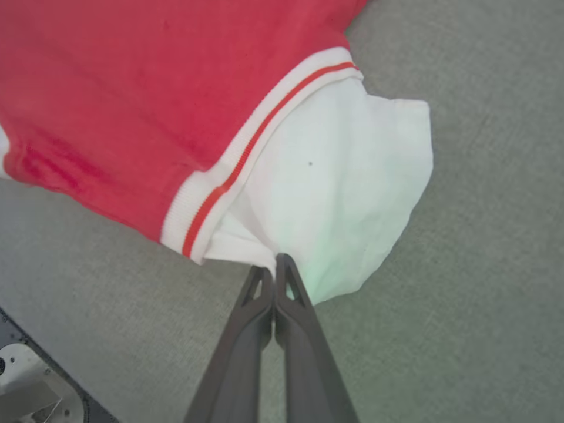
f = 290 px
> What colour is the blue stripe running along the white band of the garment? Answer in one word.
Red
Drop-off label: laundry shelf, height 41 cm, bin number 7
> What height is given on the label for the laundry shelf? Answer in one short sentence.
The laundry shelf's height is given as 41 cm.
> Please report the distance between the lens and the red jersey shirt near 128,87. (Unit: centimetres) Roughly is fine. Answer in a sentence.
The camera is 18 cm from the red jersey shirt near 128,87.
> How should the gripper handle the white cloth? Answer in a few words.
Pinch gently and lift slowly
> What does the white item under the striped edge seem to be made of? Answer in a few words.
Thin, soft fabric
